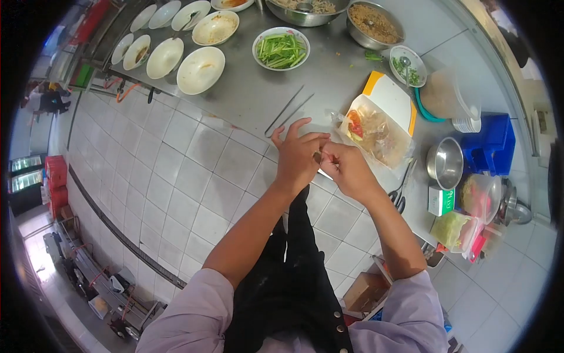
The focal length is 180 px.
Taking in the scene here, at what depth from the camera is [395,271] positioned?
0.329 metres

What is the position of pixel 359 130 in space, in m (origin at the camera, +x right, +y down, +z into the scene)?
(0.193, -0.139, 0.434)

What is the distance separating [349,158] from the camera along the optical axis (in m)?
0.317

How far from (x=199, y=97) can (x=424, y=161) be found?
2.538ft

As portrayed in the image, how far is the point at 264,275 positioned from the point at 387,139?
2.072 feet

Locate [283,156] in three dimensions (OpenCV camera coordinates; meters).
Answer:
(-0.006, -0.060, 0.391)

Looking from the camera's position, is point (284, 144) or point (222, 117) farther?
point (222, 117)

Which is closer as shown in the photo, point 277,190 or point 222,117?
point 277,190

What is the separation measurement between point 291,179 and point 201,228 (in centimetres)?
141.5

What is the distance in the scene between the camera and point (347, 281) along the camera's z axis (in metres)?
1.467

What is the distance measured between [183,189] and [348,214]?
4.613 feet

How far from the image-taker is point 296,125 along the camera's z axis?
38.5 centimetres

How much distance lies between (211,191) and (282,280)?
106.5 cm

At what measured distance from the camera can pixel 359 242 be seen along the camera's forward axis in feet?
4.675

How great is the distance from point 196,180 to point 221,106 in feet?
3.582

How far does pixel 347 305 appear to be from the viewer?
1.424 m

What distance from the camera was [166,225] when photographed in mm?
1482

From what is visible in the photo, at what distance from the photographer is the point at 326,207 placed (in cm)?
137.0

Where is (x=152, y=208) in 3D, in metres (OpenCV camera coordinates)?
(-1.357, 0.252, 1.456)

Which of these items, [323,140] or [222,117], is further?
[222,117]

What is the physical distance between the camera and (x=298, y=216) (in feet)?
3.899
